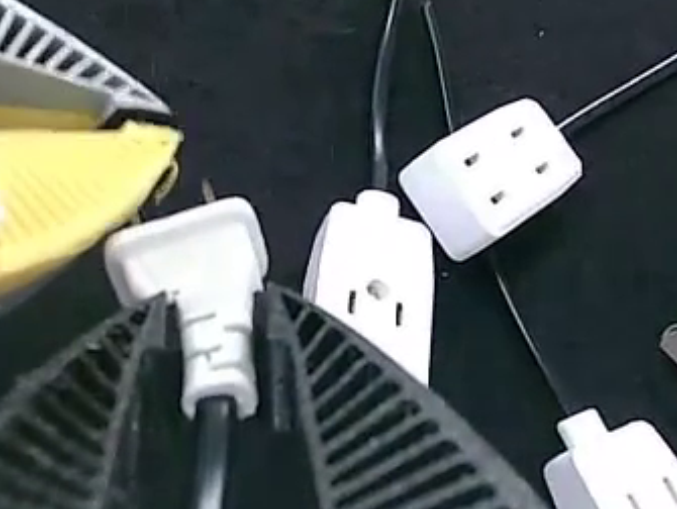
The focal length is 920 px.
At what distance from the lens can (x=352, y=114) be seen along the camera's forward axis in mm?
267

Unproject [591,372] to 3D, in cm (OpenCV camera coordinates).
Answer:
(6.9, 3.2, 26.0)

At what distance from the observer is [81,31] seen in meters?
0.247

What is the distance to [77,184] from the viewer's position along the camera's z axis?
141mm

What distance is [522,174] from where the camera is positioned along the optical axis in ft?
0.823

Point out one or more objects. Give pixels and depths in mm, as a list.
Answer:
- white plug (195, 277): 142 mm
- long socket (378, 277): 227 mm

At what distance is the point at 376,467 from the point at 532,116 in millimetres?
184

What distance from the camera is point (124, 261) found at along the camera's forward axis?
146mm

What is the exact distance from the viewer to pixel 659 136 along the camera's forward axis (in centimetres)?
30.3

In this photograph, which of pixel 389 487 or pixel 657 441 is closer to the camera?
pixel 389 487

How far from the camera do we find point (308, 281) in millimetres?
234

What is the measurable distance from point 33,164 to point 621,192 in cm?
20.3

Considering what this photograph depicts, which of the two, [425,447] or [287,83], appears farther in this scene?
[287,83]

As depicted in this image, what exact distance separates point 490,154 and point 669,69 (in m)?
0.105

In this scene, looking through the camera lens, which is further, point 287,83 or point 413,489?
point 287,83

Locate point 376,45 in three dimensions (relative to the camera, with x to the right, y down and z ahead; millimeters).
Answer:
(12, -64, 280)

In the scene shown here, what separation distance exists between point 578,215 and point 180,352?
0.180 metres

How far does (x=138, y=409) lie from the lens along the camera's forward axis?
0.111 meters
